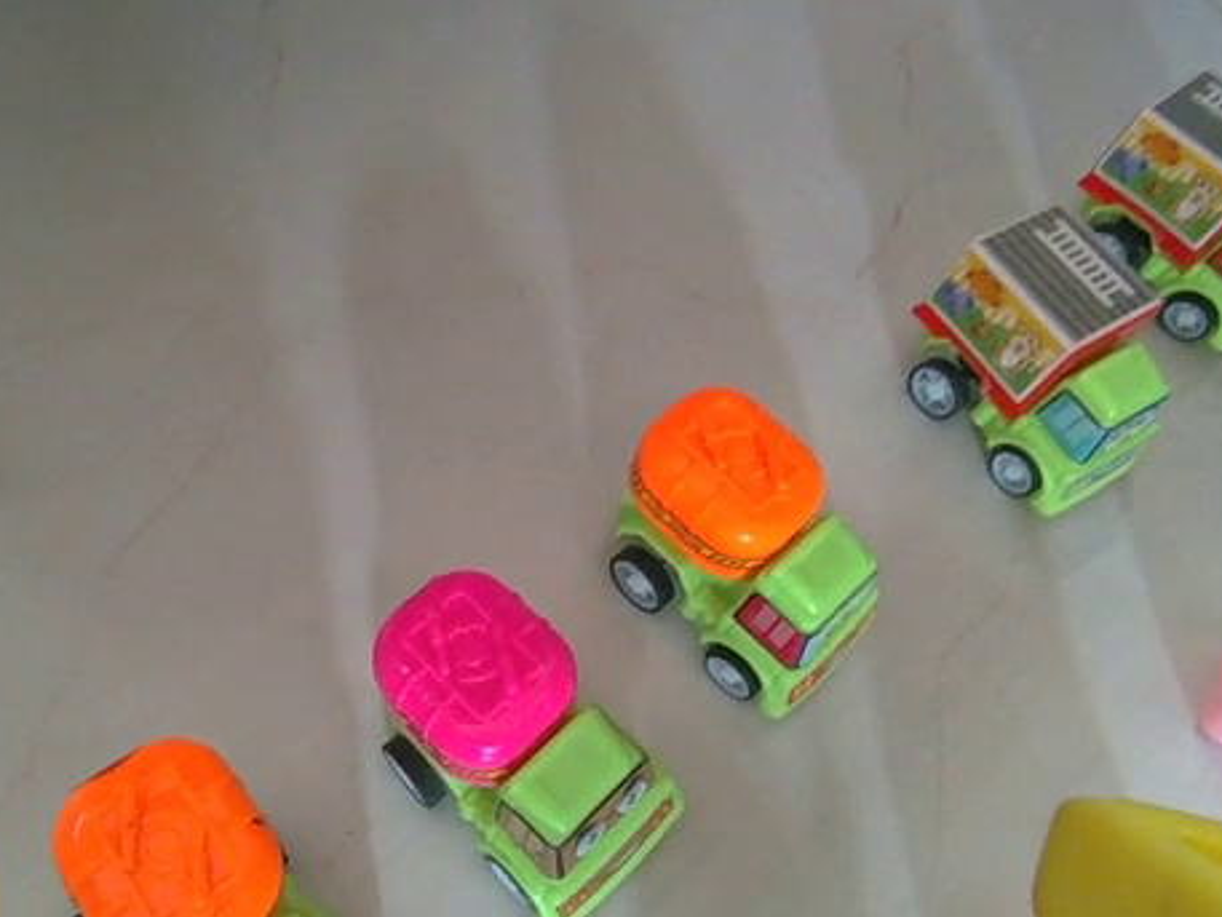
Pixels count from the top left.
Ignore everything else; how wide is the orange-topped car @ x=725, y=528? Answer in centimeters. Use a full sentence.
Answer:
The true width of the orange-topped car @ x=725, y=528 is 3.4 cm.
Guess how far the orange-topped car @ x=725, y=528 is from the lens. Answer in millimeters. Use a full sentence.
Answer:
Seen from the camera, the orange-topped car @ x=725, y=528 lies at a depth of 167 mm.
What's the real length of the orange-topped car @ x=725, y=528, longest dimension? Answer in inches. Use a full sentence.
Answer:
From one end to the other, the orange-topped car @ x=725, y=528 is roughly 2.0 in.
